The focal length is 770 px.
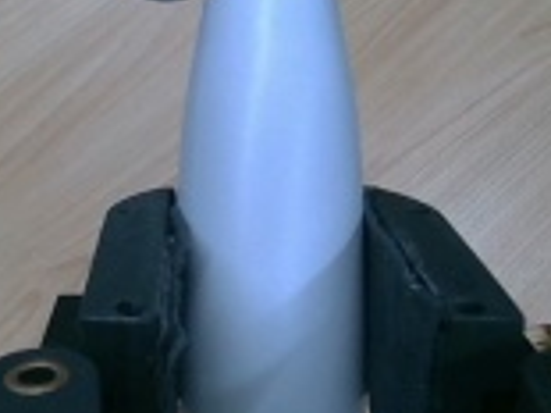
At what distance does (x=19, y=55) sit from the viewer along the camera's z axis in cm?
36.8

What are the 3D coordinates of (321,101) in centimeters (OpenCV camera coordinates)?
(0.5, -1.3, 9.5)

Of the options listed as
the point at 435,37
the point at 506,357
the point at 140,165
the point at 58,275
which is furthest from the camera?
the point at 435,37

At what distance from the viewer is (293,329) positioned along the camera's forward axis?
0.300 feet

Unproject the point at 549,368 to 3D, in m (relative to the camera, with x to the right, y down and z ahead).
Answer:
(0.026, 0.015, 0.076)

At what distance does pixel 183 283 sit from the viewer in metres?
0.093

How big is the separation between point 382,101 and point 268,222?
0.911 feet

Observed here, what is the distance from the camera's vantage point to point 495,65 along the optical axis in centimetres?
37.2

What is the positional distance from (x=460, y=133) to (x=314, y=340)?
276mm

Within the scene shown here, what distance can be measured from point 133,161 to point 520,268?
0.554ft

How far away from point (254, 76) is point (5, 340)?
242mm

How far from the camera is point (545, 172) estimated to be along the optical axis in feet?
1.132

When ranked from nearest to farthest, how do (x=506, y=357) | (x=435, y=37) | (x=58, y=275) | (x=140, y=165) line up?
(x=506, y=357), (x=58, y=275), (x=140, y=165), (x=435, y=37)

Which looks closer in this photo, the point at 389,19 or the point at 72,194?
the point at 72,194

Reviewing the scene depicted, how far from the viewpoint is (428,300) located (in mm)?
79

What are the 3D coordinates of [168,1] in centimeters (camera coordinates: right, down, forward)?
(-5.5, -10.3, 38.6)

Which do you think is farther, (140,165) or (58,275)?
(140,165)

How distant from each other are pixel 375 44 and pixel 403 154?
0.206 ft

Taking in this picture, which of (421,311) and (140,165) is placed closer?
(421,311)

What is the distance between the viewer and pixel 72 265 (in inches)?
12.43

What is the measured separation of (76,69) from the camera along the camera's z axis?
365 mm

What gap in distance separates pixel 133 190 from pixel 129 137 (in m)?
0.029

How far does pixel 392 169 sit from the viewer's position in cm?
34.3
